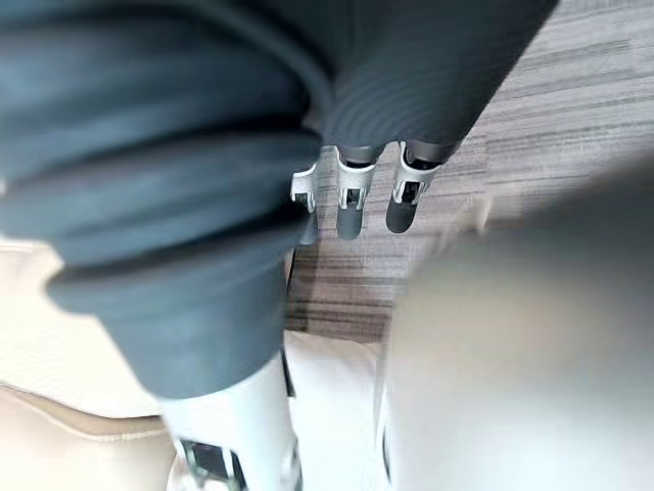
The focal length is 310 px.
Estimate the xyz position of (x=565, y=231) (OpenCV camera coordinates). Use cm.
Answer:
(11.3, -1.2, 14.1)

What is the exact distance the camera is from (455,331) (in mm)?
133

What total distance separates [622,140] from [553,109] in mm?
117

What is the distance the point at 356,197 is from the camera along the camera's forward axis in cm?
15.8

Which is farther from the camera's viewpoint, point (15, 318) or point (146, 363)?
point (15, 318)

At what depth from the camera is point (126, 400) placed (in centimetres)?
36.1

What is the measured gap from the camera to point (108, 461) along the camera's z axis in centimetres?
34.1

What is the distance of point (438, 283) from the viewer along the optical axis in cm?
14.7

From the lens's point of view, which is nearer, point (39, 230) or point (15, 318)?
point (39, 230)

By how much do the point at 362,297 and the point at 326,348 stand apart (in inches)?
7.79

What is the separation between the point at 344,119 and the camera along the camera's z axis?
2.74 inches

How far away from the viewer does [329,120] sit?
6.8 centimetres

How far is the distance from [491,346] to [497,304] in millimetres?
19

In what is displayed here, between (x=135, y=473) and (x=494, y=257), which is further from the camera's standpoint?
(x=135, y=473)

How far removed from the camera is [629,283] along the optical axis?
0.119m

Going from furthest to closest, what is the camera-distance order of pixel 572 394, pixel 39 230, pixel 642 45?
pixel 642 45 > pixel 572 394 > pixel 39 230

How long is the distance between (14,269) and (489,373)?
560 mm

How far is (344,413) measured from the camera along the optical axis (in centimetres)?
42.8

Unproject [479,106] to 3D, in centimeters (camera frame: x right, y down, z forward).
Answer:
(4.3, -4.0, 8.2)

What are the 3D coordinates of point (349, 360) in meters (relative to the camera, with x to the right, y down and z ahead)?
(0.045, 0.151, 0.455)

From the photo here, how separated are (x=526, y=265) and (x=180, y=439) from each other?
0.146 metres

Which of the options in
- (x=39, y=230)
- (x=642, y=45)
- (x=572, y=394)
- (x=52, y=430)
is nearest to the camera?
(x=39, y=230)

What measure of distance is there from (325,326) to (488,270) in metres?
0.516
